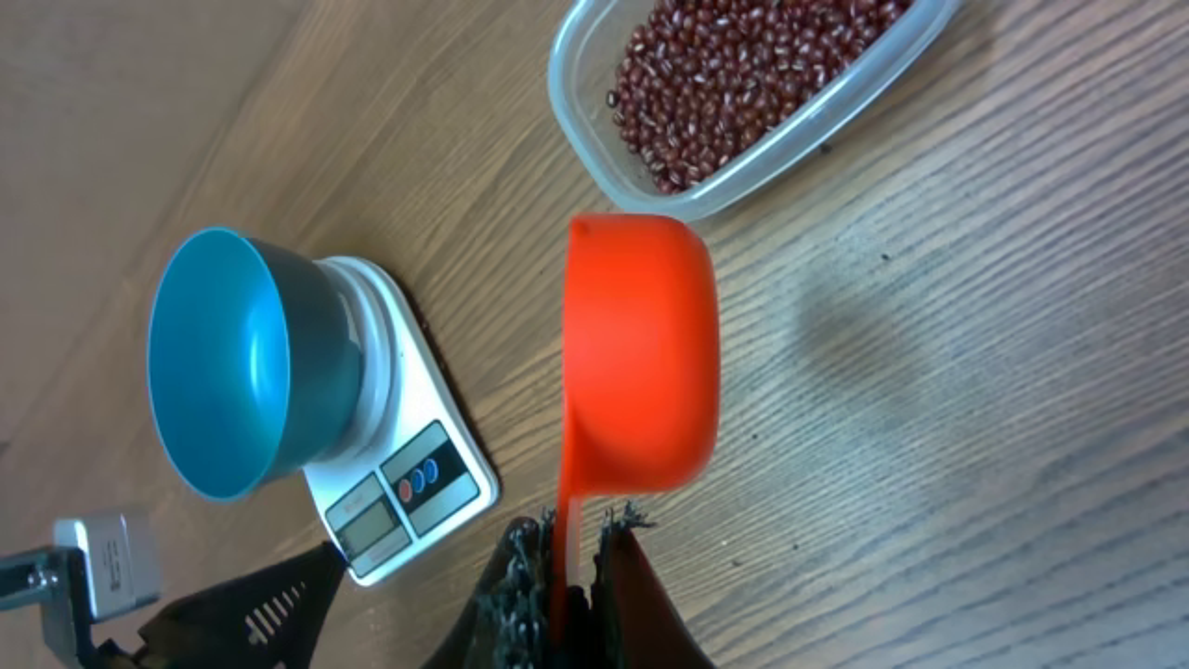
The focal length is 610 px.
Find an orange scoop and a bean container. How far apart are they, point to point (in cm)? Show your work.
Orange scoop: pixel (641, 305), depth ≈ 9.3 cm
Bean container: pixel (608, 157), depth ≈ 26.6 cm
Offset in the image plane ≈ 7.3 cm
Depth offset = 26.6 - 9.3 = 17.3 cm
Distance = √(offset in the image plane² + depth offset²) = √(7.3² + 17.3²) = 18.8 cm
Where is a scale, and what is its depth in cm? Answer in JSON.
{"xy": [402, 482], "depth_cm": 39.6}
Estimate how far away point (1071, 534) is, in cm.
23.0
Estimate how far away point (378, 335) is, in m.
0.384
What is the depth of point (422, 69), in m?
0.418
